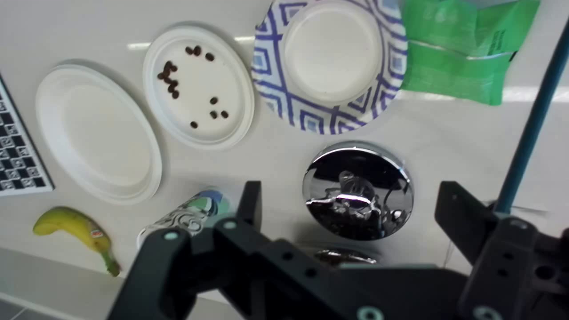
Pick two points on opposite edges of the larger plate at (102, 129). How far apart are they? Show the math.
Real size ≈ 22.6 cm
Edges: (49, 73), (149, 197)
Size in the image = √((149 - 49)² + (197 - 73)²) = 159 px
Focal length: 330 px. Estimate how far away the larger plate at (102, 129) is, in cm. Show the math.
Distance = focal length × real size / size in the image = 330 × 22.6 / 159 = 46.9 cm
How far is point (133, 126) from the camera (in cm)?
46.6
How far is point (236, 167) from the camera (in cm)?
43.7
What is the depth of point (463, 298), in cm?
7.3
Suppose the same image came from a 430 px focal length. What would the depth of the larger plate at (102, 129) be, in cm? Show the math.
Distance = focal length × real size / size in the image = 430 × 22.6 / 159 = 61.1 cm
